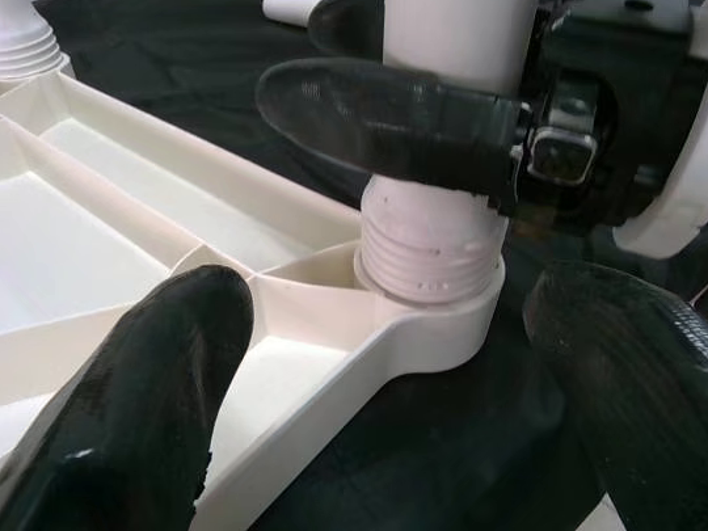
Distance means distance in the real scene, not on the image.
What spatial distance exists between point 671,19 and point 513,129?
3.5cm

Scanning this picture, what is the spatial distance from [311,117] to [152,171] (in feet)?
0.74

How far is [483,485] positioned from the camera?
0.614ft

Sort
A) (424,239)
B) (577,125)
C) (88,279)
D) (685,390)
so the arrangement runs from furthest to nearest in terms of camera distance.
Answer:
(88,279)
(424,239)
(577,125)
(685,390)

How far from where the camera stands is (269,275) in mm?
203

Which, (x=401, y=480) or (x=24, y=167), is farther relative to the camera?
(x=24, y=167)

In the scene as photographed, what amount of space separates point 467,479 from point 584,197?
4.61 inches

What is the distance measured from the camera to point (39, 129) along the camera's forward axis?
34.6cm

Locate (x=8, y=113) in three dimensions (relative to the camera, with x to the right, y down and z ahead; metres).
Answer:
(-0.213, -0.094, 0.322)

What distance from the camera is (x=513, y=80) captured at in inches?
4.93

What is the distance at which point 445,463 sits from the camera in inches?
7.53

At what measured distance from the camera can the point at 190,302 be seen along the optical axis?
0.268ft

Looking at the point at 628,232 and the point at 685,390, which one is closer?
the point at 685,390

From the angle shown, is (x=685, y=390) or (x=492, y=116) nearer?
(x=685, y=390)

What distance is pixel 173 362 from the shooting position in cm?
6.9

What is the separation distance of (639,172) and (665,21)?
0.03m

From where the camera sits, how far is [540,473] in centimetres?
19.2

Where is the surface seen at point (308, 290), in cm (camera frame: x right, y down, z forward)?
(-1.7, 0.9, 19.5)

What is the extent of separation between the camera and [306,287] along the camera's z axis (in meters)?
0.20

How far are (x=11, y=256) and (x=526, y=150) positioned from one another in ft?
0.82

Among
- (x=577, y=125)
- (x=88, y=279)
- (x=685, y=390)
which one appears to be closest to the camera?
(x=685, y=390)

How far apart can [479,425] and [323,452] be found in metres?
0.06

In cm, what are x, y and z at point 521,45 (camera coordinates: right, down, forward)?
(3.9, -5.1, 12.1)
